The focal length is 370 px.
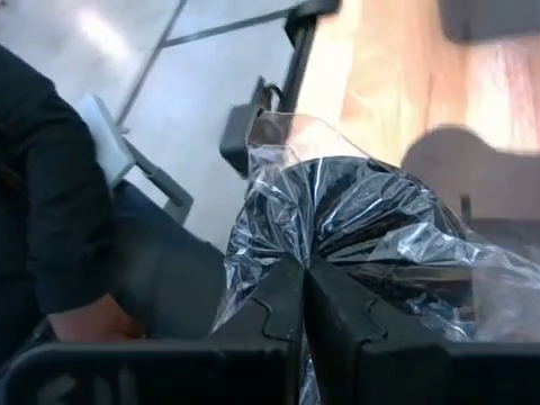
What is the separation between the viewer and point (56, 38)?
362.2cm

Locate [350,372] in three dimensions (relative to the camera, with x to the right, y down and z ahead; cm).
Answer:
(1.4, 2.9, 6.3)

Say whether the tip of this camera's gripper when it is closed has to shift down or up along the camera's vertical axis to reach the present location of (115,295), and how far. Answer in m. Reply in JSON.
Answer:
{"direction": "down", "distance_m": 0.118}

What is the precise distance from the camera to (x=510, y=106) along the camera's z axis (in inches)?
9.83

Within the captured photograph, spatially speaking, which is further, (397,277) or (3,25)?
(3,25)

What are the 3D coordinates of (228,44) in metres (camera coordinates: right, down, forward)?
(-0.262, -1.008, 2.321)

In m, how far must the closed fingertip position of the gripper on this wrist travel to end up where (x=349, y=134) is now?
0.213

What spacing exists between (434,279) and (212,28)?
2746 mm

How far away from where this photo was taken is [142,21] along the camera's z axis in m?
3.039

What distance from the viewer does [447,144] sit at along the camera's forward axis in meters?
0.174

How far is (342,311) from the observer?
0.069 metres

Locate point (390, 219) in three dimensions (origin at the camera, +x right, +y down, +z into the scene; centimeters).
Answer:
(3.6, 0.5, 10.8)

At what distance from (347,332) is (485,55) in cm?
29.3

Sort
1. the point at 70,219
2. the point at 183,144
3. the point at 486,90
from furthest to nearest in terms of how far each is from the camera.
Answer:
1. the point at 183,144
2. the point at 70,219
3. the point at 486,90

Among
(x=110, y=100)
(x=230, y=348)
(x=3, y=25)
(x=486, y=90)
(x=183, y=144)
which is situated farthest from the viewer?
(x=3, y=25)

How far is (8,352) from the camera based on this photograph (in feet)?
1.764

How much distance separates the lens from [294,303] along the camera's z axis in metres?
0.073

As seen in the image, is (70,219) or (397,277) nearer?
(397,277)

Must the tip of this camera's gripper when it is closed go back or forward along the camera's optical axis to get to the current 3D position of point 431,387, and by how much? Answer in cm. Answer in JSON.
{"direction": "back", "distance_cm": 7.1}

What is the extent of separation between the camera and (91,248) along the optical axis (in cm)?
51.6

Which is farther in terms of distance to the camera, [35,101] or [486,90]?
[35,101]

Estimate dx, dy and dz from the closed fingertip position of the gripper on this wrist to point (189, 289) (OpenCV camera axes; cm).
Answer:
(-14.2, 12.5, 49.3)

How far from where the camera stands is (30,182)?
0.509 meters

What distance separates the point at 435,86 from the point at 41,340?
0.623 metres

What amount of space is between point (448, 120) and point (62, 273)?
0.489 m

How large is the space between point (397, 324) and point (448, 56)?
293 mm

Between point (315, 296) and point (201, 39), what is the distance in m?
2.718
